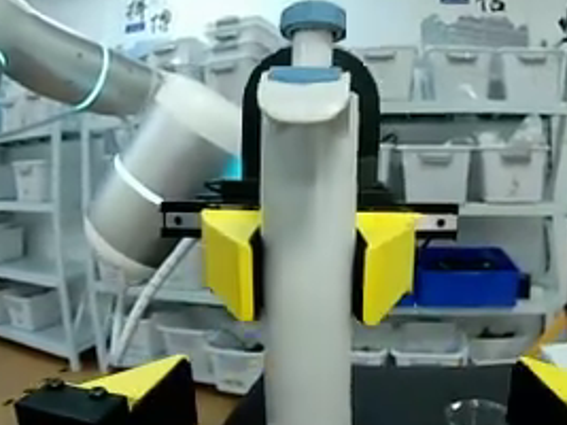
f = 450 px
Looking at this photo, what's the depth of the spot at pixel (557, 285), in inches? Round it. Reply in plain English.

Relative to the camera, the spot at pixel (557, 285) sits at a depth of 72 in.

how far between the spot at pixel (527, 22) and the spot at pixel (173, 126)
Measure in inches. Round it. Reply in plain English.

Going straight from the spot at pixel (527, 22) to the spot at pixel (173, 126) covers 93 in.

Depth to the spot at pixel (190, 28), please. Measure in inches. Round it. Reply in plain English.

Looking through the camera, the spot at pixel (190, 28) is about 101 in away.

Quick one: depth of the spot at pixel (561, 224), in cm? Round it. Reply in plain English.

Along the camera's viewing axis, the spot at pixel (561, 224) is 194 cm out.

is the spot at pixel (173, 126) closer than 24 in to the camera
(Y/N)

Y

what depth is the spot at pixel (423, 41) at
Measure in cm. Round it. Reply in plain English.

The spot at pixel (423, 41) is at a depth of 217 cm.

